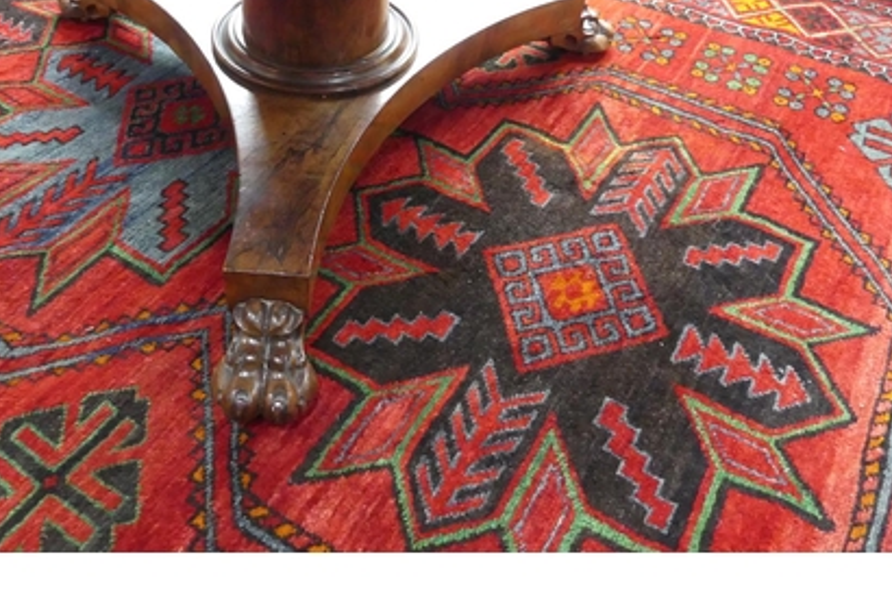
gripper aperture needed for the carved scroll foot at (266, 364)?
I'd estimate 10.6 cm.
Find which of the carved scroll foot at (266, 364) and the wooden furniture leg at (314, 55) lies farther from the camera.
It's the wooden furniture leg.
